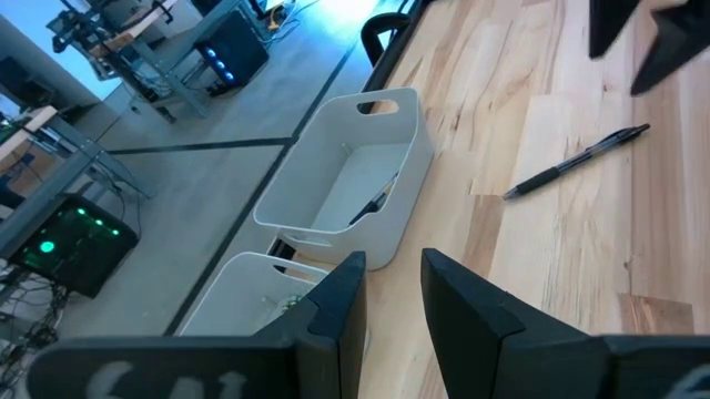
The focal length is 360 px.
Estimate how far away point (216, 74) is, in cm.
334.2
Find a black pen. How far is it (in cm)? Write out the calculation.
Position in the image: (619, 137)
Endpoints: (503, 196), (647, 124)
Size in the image = sqrt((647 - 503)^2 + (196 - 124)^2) = 161 px
Real size: about 14.1 cm
Depth = focal length * real size / size in the image = 360 * 14.1 / 161 = 31.5 cm
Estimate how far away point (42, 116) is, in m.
2.145
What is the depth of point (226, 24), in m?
3.146
